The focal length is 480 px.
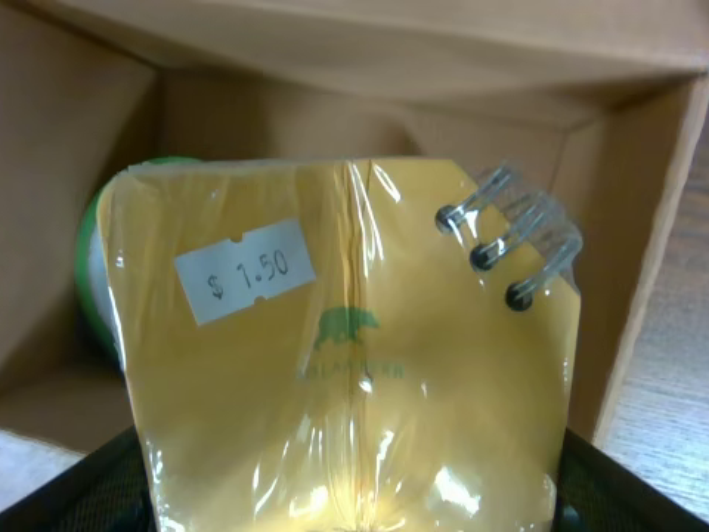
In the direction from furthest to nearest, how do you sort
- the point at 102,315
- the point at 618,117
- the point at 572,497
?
the point at 102,315 > the point at 618,117 > the point at 572,497

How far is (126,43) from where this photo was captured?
17.5cm

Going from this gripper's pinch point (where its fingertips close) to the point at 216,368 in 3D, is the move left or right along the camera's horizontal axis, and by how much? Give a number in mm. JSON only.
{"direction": "left", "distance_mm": 24}

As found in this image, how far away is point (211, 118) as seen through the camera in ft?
0.728

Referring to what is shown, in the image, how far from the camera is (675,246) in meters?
0.201

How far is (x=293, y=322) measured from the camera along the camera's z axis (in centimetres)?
8.3

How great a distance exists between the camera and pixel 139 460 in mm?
79

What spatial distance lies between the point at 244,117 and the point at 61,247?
0.095m

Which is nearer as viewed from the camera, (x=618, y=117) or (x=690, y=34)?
(x=690, y=34)

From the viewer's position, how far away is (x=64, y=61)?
0.532 ft

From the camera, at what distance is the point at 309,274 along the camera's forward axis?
0.265ft

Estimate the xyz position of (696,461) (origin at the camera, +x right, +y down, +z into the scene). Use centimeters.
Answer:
(15.5, 8.9, 21.5)

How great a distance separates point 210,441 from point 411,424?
36 mm

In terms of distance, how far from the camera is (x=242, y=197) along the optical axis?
0.077 meters

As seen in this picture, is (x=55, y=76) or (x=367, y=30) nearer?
(x=367, y=30)

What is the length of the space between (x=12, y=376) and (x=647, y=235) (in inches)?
7.96

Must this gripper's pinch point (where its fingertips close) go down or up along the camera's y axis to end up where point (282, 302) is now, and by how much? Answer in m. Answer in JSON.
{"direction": "up", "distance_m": 0.028}

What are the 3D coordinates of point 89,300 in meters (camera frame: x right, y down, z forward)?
(-0.106, 0.014, 0.190)

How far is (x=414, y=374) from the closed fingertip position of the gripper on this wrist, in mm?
21

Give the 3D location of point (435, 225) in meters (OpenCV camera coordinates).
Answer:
(0.013, -0.007, 0.080)

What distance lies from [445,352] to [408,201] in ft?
0.090

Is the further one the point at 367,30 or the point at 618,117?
the point at 618,117

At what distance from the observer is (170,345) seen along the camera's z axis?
8.1 centimetres

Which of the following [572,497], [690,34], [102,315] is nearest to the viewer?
[572,497]

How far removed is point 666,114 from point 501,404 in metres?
0.083

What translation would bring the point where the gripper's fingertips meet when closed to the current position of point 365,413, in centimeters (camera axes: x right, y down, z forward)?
(0.2, -0.8, -0.7)

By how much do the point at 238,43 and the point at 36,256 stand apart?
102 mm
